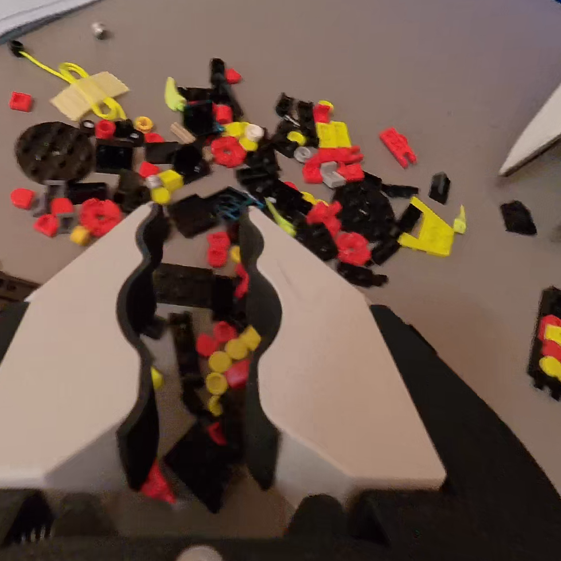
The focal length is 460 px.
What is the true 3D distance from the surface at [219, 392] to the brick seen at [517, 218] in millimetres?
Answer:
185 mm
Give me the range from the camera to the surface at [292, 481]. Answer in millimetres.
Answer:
74 mm
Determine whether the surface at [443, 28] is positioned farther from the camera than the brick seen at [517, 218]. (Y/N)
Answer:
Y
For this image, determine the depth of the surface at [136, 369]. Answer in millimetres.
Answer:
78 mm
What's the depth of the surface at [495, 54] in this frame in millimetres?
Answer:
331 mm
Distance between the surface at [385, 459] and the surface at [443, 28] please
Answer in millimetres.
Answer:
332 mm
